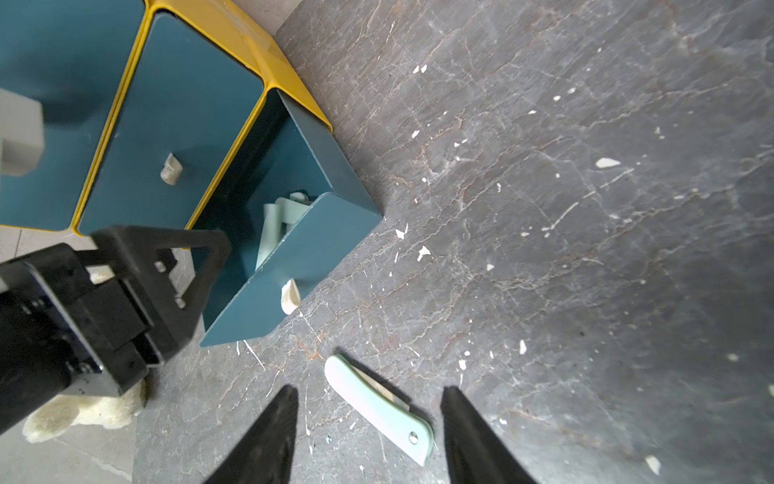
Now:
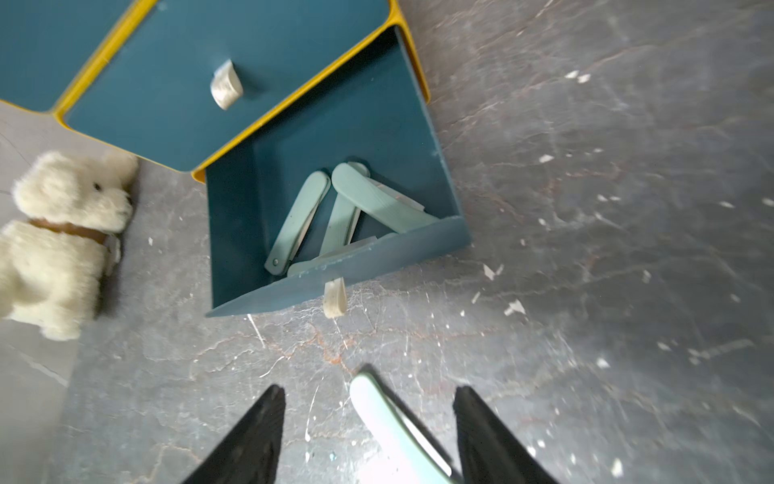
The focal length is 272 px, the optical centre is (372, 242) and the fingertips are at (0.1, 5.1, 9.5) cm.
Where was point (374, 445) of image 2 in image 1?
[355, 414]
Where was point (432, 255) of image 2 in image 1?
[357, 237]
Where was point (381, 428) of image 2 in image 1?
[353, 394]
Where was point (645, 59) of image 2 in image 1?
[456, 39]
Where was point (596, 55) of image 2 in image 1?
[427, 49]
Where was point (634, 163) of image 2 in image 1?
[469, 110]
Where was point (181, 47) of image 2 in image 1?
[137, 155]
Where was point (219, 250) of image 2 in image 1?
[209, 297]
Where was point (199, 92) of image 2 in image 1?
[156, 180]
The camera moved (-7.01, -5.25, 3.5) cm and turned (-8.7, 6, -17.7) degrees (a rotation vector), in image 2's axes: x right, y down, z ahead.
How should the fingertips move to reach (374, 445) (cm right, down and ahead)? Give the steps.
Same point in image 1: (355, 414)
Lens distortion: small
With the camera's turn undone = (355, 414) rotated by (8.7, -6, 17.7) degrees = (286, 348)
Shift in y = 348 - 445 = -97 px
Pixels from centre = 348 - 242 = 106 px
Depth = (focal length · move down - pixels from centre · move ahead) / shift = (272 · (-5.25) - 106 · 3.5) / (-97) = (-1428 - 371) / (-97) = -1799 / (-97) = 18.5 cm
Right of the camera ≈ 0.1 cm
Down from the camera ≈ 12.8 cm
Offset = (right, down, depth) - fingertips = (0.1, 12.8, 18.5) - (0.1, 5.1, 9.5) = (0.0, 7.7, 9.0) cm
Would closing now pinch that exact spot? no
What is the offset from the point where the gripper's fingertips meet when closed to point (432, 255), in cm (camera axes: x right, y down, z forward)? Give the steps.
Same point in image 1: (357, 237)
Lens distortion: small
With the camera's turn undone = (357, 237) rotated by (8.7, -6, 17.7) degrees = (337, 187)
Shift in x = 337 - 432 = -95 px
Pixels from centre = 337 - 372 = -35 px
Depth = (focal length · move right - pixels from centre · move ahead) / shift = (272 · (-7.01) - (-35) · 3.5) / (-95) = (-1906.72 - (-122.5)) / (-95) = -1784.22 / (-95) = 18.8 cm
Right of the camera = (x - centre x) · depth / focal length = (432 - 372) · 18.8 / 272 = 4.1 cm
Down from the camera = (y - centre y) · depth / focal length = (255 - 242) · 18.8 / 272 = 0.9 cm
Offset = (right, down, depth) - fingertips = (4.1, 0.9, 18.8) - (0.1, 5.1, 9.5) = (4.0, -4.2, 9.3) cm
Would closing now pinch that exact spot? no
